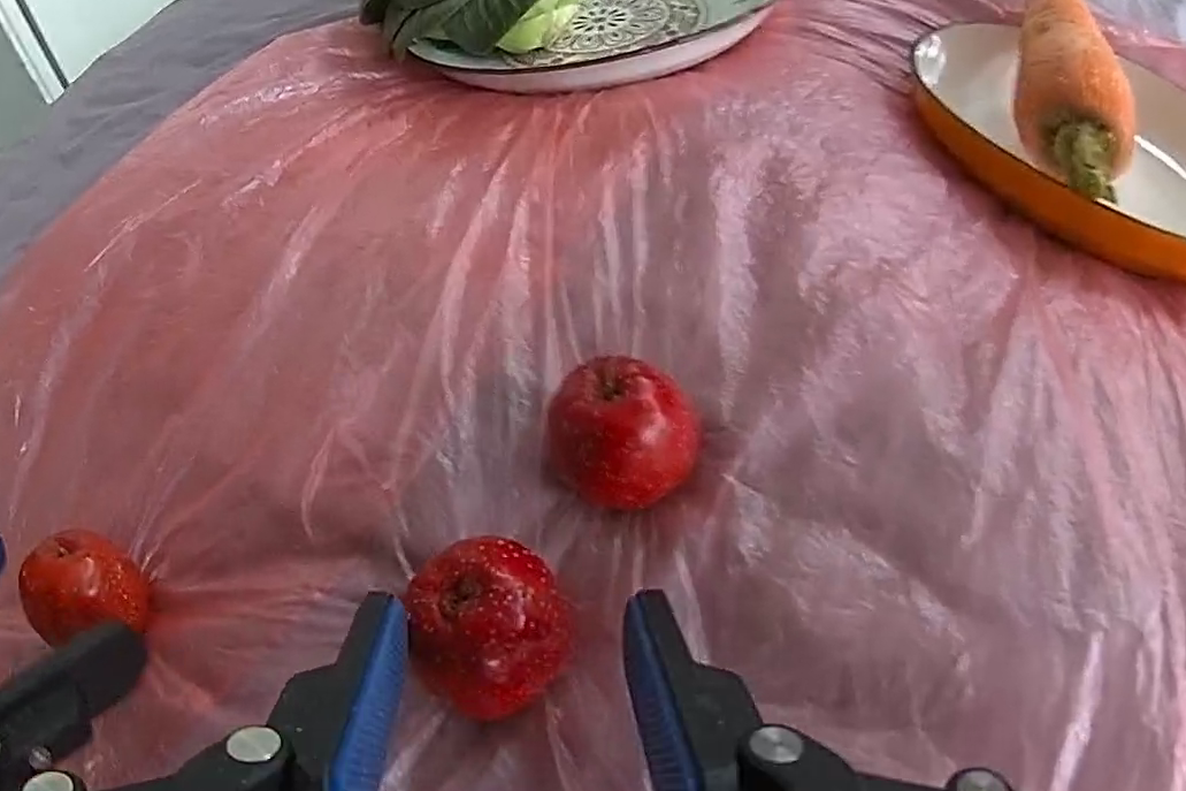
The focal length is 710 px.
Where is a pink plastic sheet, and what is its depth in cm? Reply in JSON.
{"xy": [1028, 509], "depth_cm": 11.9}
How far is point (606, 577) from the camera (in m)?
0.142
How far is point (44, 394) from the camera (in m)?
0.195
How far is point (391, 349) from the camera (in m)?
0.180
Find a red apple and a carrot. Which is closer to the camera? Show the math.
Red apple: pixel (486, 608), depth ≈ 12.2 cm
Carrot: pixel (1073, 98), depth ≈ 15.5 cm
Compare the depths: 12.2 < 15.5
Answer: red apple
